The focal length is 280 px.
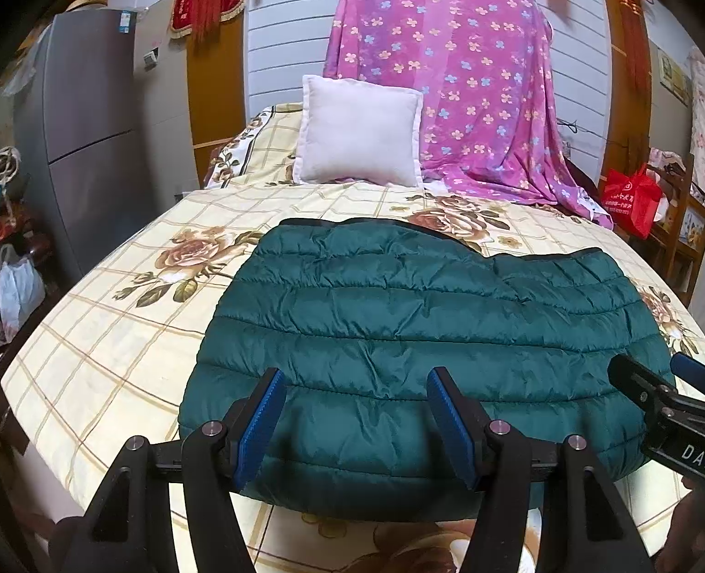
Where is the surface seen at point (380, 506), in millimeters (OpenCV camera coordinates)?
(14, 118, 117)

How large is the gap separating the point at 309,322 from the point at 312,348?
0.022 m

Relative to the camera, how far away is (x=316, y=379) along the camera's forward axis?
160mm

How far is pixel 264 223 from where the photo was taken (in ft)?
1.775

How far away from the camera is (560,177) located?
82.8 cm

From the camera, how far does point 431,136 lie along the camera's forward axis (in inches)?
36.38

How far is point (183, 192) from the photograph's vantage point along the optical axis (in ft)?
4.533

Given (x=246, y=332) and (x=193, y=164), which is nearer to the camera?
(x=246, y=332)

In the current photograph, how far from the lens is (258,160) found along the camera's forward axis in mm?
913

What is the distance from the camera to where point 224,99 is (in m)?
1.027

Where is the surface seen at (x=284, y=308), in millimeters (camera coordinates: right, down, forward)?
(-49, 16, 199)

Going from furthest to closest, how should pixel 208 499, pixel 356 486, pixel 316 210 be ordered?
1. pixel 316 210
2. pixel 356 486
3. pixel 208 499

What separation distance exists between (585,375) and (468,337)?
0.106 m

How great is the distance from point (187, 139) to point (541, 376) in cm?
166.5

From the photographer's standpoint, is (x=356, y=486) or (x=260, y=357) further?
(x=260, y=357)

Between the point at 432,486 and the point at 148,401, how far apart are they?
10.55 inches

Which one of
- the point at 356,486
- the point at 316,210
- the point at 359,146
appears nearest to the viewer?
the point at 356,486

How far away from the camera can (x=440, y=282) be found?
199mm

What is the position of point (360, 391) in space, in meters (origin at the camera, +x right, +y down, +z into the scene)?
(0.005, 0.060, 0.154)

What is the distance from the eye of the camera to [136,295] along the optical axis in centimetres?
36.2

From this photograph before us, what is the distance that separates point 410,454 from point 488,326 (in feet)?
0.313

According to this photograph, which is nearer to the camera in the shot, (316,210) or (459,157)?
(316,210)

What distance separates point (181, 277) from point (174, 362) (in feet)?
0.628
